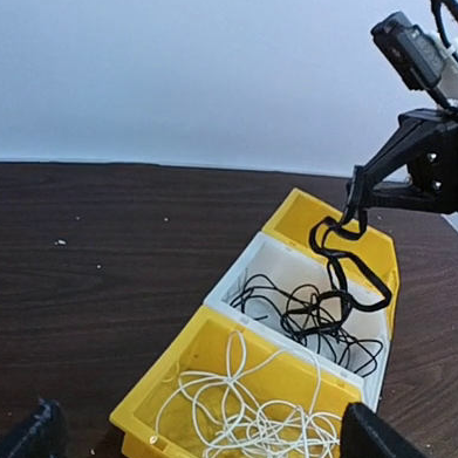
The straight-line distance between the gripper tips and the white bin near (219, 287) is 22.5 cm.
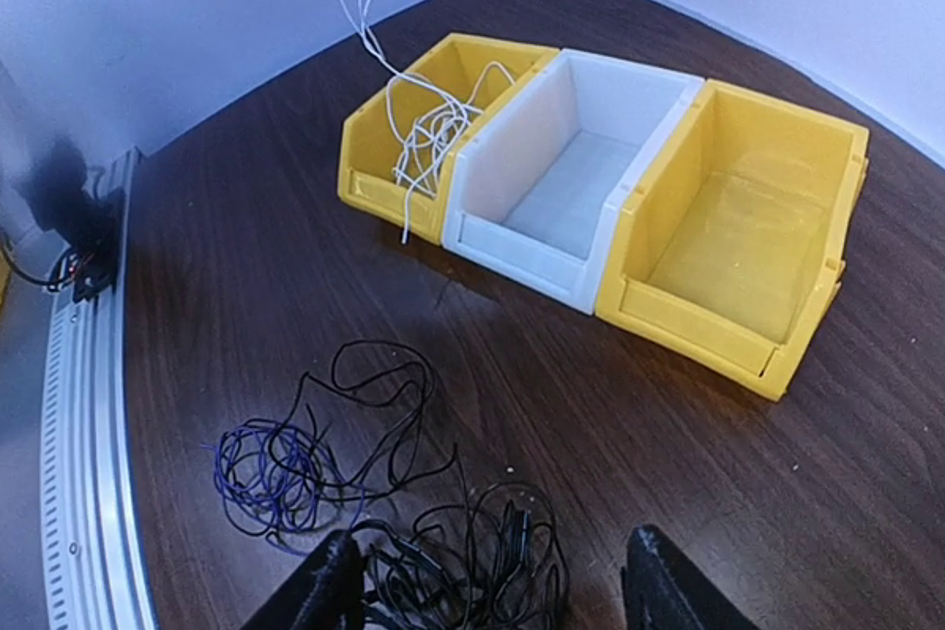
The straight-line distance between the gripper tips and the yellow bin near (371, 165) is 38.0 cm.
